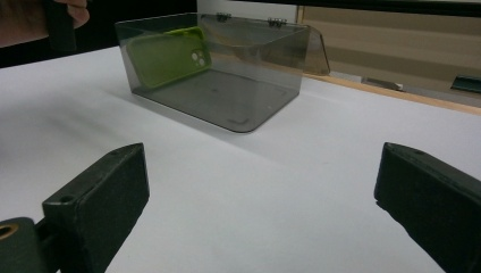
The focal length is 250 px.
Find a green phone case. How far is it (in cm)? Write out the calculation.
Pixel: (169, 55)
Endpoints: (162, 33), (176, 80)
Size in pixels = √((176 - 162)² + (80 - 33)²) = 49 px
True size ≈ 5.4 cm
Distance from the camera = focal length × true size / size in pixels = 250 × 5.4 / 49 = 27.6 cm
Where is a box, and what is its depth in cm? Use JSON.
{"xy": [214, 65], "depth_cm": 25.7}
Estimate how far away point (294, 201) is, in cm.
20.1
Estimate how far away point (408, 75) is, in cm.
123.8
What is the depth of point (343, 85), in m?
0.423
